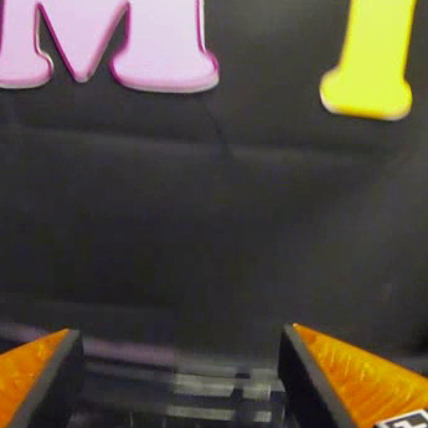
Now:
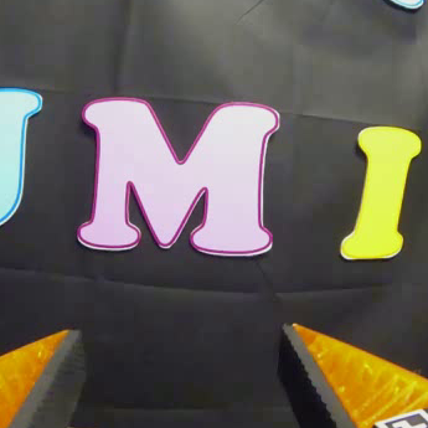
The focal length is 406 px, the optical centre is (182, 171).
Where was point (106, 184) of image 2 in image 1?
[13, 9]
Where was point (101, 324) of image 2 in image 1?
[18, 183]
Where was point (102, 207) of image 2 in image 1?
[9, 36]
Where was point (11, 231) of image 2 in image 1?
out of view
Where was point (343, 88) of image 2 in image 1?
out of view
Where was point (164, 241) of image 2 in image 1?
[80, 72]
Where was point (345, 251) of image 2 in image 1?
[327, 96]
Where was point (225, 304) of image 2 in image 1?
[159, 157]
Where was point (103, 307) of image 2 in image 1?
[16, 157]
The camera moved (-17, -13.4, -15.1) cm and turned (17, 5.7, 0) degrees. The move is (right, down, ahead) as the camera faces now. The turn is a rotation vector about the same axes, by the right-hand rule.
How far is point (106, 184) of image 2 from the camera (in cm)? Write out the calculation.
Match in image 1: (13, 9)
Lens distortion: too large to triangulate
Estimated depth ≈ 70.5 cm
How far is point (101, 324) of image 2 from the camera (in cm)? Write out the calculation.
Match in image 1: (18, 183)
Lens distortion: too large to triangulate
Estimated depth ≈ 69.0 cm
